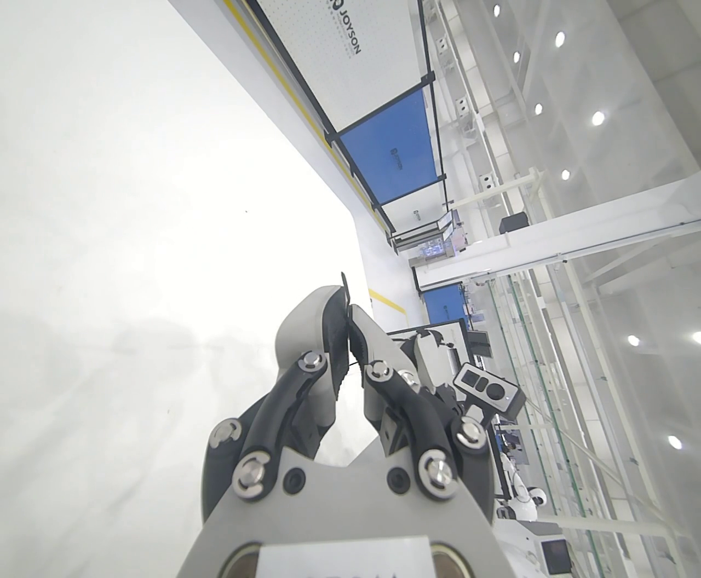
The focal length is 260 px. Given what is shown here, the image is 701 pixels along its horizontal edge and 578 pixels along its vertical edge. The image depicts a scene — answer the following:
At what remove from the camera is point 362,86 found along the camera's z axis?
213.7cm

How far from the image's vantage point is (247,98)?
375 millimetres

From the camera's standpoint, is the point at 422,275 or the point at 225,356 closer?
the point at 225,356

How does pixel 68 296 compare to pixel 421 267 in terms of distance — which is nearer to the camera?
pixel 68 296

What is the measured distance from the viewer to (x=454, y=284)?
4514 mm

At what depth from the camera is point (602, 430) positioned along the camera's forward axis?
4141 mm

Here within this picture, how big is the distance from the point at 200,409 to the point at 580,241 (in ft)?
15.755

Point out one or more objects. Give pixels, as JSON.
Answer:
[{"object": "thin black zip tie strip", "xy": [345, 283]}]

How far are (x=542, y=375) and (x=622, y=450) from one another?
1548mm

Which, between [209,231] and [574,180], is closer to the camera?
[209,231]

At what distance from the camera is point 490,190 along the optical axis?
4881 mm

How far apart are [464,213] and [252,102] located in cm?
577.3

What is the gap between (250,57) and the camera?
1.685 m

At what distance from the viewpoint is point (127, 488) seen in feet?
0.504

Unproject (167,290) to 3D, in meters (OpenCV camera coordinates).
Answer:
(-0.154, -0.013, 0.206)

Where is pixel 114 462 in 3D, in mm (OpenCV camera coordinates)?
(-148, 98, 151)

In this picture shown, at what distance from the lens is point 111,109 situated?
0.196 metres

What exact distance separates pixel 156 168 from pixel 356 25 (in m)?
2.492
